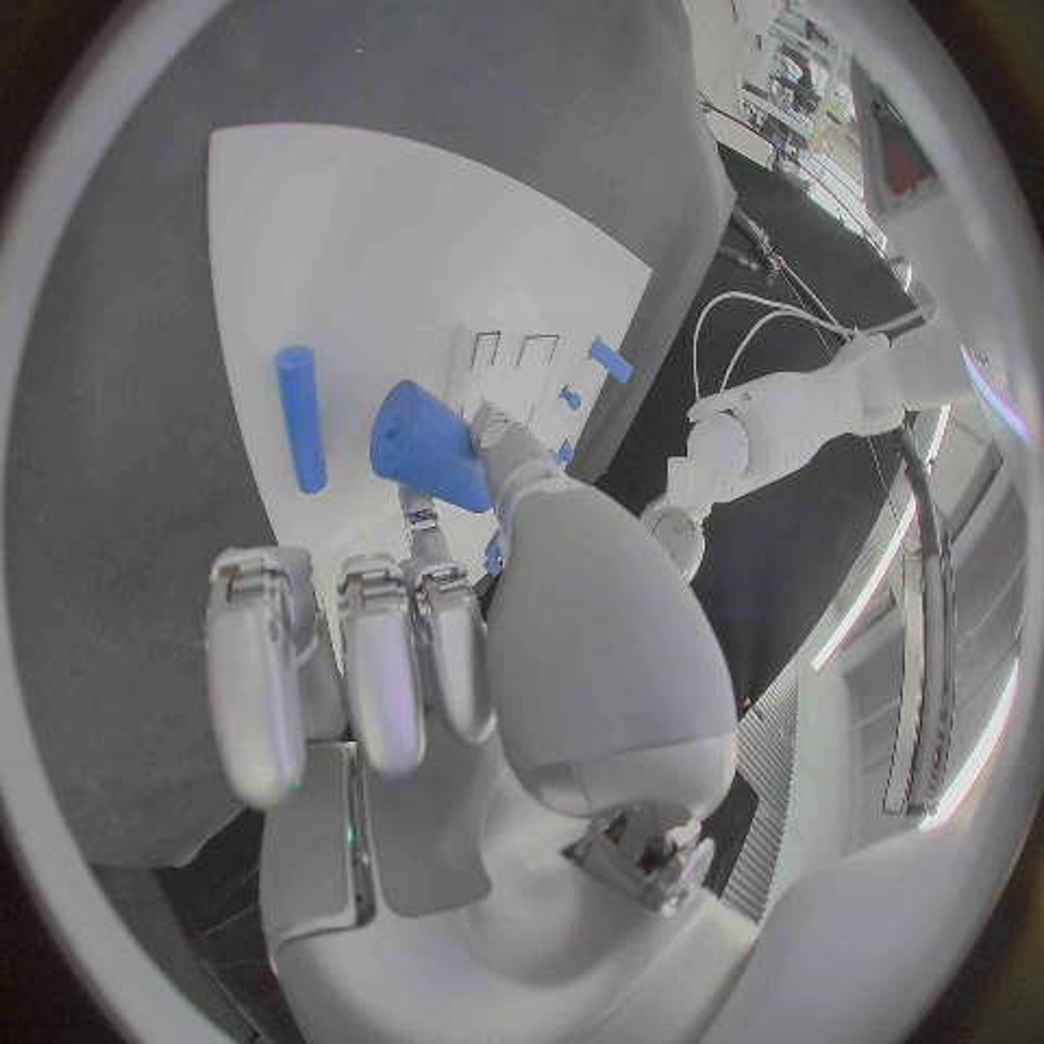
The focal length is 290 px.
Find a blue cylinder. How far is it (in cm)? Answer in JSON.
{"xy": [294, 368], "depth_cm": 7.8}
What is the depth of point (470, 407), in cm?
18.0
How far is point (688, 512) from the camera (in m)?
0.33
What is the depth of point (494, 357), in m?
0.17
